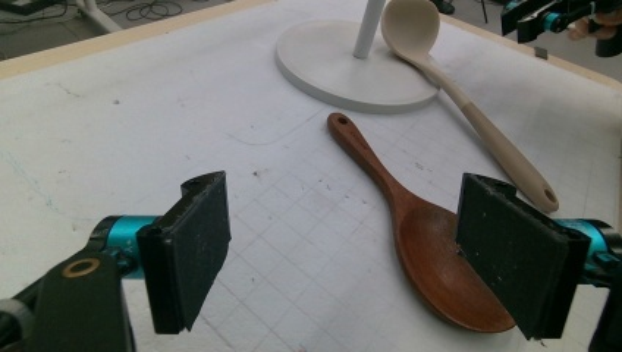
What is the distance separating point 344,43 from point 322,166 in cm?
21.7

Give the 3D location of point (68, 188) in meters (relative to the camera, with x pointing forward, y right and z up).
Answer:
(0.222, -0.171, -0.009)

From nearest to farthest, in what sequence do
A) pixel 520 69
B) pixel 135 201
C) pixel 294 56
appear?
pixel 135 201 → pixel 294 56 → pixel 520 69

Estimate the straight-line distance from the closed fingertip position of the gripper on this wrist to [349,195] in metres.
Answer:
0.142

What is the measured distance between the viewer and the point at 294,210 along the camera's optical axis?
0.777 feet

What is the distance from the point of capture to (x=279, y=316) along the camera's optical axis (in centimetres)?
18.5

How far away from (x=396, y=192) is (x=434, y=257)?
54mm

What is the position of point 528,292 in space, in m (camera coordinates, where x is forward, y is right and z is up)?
(0.072, 0.050, -0.027)

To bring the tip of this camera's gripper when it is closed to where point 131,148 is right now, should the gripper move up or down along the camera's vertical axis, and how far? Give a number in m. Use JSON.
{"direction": "up", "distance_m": 0.029}

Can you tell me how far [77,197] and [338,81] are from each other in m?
0.259

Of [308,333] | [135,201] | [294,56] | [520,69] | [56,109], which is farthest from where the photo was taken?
[520,69]

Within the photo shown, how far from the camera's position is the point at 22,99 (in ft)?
0.911

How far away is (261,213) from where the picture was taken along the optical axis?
0.757ft

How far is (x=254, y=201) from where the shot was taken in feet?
0.777

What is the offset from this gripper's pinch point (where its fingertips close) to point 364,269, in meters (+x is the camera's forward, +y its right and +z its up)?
(0.099, 0.026, -0.055)

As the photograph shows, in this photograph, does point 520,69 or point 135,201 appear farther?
point 520,69

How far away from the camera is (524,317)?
0.073m

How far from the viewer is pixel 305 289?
0.197 m

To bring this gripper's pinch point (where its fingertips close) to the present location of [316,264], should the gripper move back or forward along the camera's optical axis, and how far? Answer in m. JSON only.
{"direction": "forward", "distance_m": 0.096}

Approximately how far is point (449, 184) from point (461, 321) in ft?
0.421

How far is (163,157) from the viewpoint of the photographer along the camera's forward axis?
254mm

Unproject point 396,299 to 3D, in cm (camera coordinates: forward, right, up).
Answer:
(20.1, 5.4, -7.8)

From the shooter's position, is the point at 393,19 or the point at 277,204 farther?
the point at 393,19

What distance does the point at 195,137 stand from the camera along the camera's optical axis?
10.81 inches

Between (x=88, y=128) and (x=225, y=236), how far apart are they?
0.240 m

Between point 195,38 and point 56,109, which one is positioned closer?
point 56,109

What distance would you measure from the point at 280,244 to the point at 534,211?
16.2 cm
